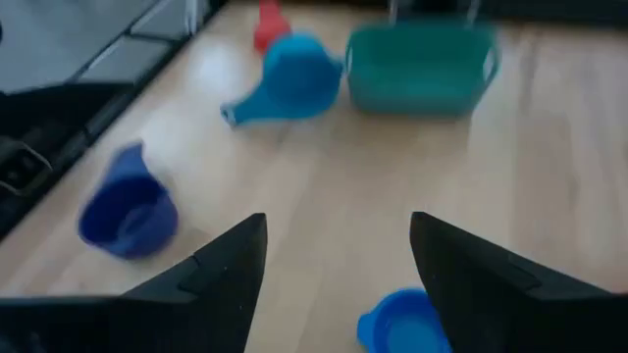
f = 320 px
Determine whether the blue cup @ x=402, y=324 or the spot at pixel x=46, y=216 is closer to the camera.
Looking at the blue cup @ x=402, y=324 and the spot at pixel x=46, y=216, what sits nearer the lens is the blue cup @ x=402, y=324.
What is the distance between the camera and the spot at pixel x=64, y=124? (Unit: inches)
The distance from the camera to the spot at pixel x=64, y=124 is 15.2 in.
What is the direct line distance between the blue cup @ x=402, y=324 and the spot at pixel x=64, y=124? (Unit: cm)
As the crow flies, the blue cup @ x=402, y=324 to the spot at pixel x=64, y=124 is 44.0 cm.
